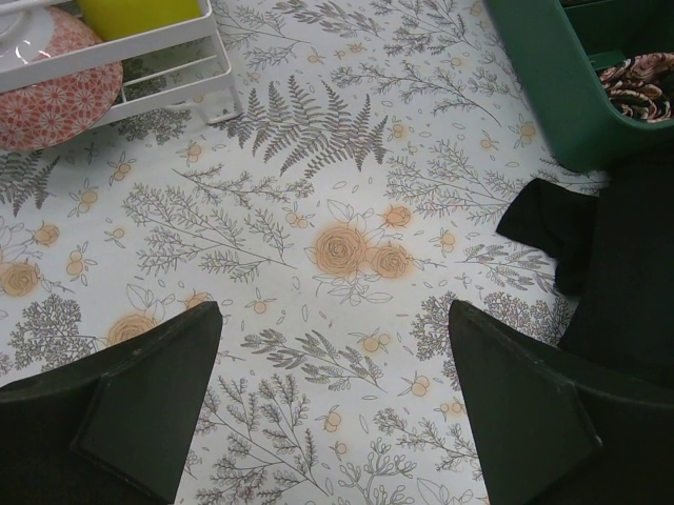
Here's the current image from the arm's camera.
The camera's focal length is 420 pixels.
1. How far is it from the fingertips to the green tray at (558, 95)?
29.2 centimeters
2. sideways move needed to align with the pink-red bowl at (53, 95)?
18.6 centimeters to the left
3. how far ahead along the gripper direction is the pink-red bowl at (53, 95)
17.1 centimeters
